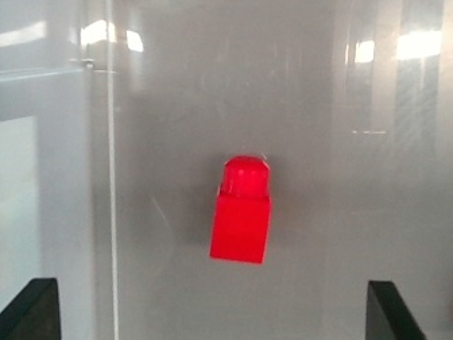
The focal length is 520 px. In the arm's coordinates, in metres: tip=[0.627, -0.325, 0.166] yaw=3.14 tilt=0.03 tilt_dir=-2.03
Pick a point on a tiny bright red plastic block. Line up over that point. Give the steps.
Tiny bright red plastic block: at (242, 211)
Where the gripper would land: (224, 209)
Gap right in the image ≈ 0.009 m
Gap up in the image ≈ -0.002 m
Image right, in the arm's axes = (cos(yaw), sin(yaw)) = (cos(3.14), sin(3.14)) = (-1.000, 0.002)
Image up, in the arm's axes = (-sin(yaw), cos(yaw)) = (-0.002, -1.000)
Move = gap right × image right + gap up × image up = 0.009 × (-1.000, 0.002) + (-0.002) × (-0.002, -1.000) = (-0.009, 0.002) m
Goal = tip + move = (0.627, -0.325) + (-0.009, 0.002) = (0.618, -0.323) m
Length of the move = √((-0.009)² + 0.002²) = 0.009 m
Lined up before moving (within 0.02 m)? 0.009 < 0.02, so yes
